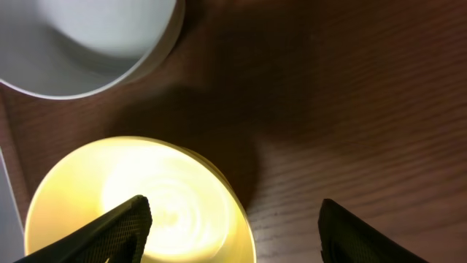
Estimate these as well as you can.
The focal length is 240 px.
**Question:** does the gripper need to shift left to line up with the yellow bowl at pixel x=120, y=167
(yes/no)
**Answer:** yes

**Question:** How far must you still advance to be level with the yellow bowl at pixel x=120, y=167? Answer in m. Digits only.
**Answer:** 0.060

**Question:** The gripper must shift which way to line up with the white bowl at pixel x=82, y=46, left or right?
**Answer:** left

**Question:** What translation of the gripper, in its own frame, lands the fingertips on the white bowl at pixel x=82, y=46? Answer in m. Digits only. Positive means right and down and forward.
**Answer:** [-0.100, -0.057, 0.093]

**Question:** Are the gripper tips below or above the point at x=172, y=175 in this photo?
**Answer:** below

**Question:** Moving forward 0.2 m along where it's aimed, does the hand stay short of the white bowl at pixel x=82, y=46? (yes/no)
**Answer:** no

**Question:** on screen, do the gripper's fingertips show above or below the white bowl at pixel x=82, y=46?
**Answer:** below

